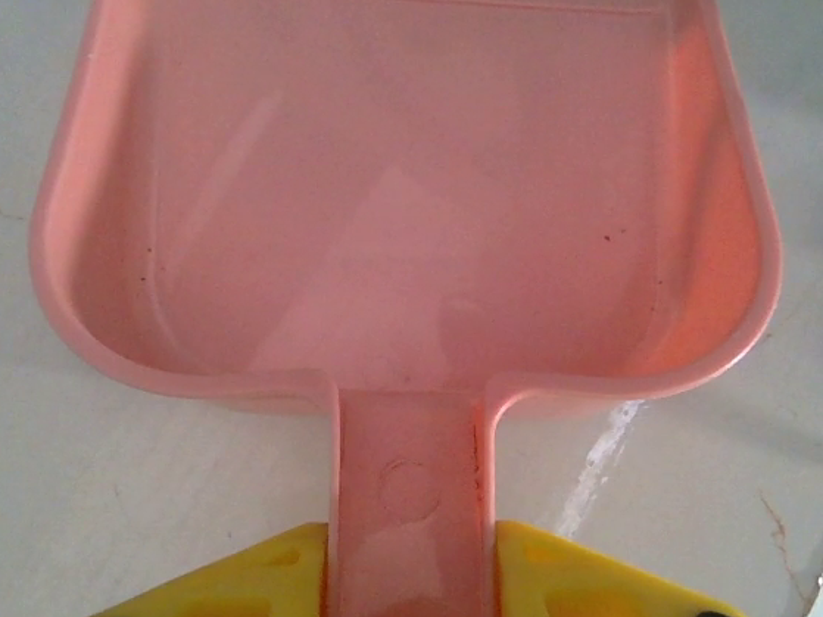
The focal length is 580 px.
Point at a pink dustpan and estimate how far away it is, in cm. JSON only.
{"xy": [410, 209], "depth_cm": 14.2}
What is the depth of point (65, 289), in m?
0.101
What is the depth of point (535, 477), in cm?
13.2
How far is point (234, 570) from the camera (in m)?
0.078
